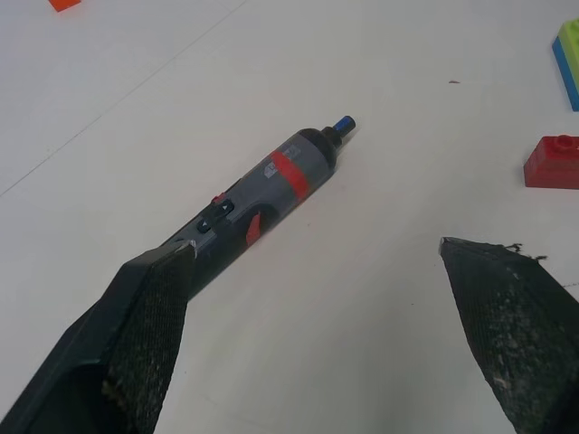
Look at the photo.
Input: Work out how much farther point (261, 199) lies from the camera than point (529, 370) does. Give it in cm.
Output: 14.6 cm
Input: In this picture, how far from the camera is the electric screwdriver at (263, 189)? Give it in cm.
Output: 21.3 cm
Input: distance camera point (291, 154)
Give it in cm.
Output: 22.2 cm
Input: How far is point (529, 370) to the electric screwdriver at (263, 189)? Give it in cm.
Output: 16.5 cm
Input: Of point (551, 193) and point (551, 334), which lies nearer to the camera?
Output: point (551, 334)
